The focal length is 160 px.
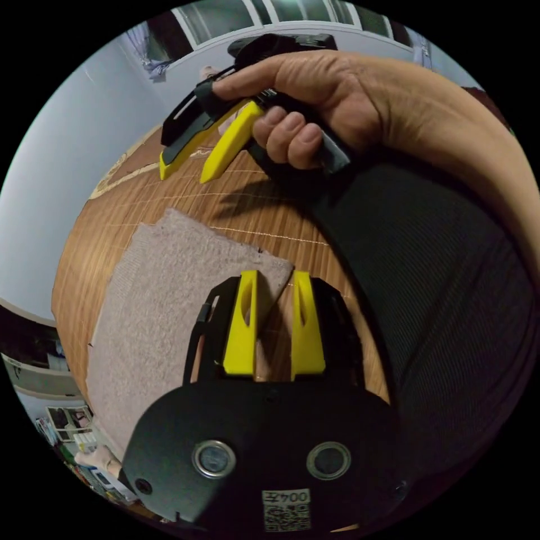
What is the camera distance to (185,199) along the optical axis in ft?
0.995

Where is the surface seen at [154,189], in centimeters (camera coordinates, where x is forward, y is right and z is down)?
(35.2, -34.4, -25.0)

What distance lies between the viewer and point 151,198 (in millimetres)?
340

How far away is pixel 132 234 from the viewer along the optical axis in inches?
12.17

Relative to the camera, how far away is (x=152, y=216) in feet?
1.020

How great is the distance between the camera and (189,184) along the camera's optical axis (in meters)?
0.321

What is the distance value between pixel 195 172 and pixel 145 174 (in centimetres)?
32.3

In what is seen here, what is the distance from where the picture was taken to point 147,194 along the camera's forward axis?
355mm

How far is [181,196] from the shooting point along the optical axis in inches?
12.24

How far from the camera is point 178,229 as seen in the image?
0.268 meters

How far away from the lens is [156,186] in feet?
1.168

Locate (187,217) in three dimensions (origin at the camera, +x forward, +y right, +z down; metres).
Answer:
(0.271, -0.163, -0.111)

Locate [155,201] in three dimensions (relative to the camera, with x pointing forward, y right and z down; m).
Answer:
(0.330, -0.311, -0.197)
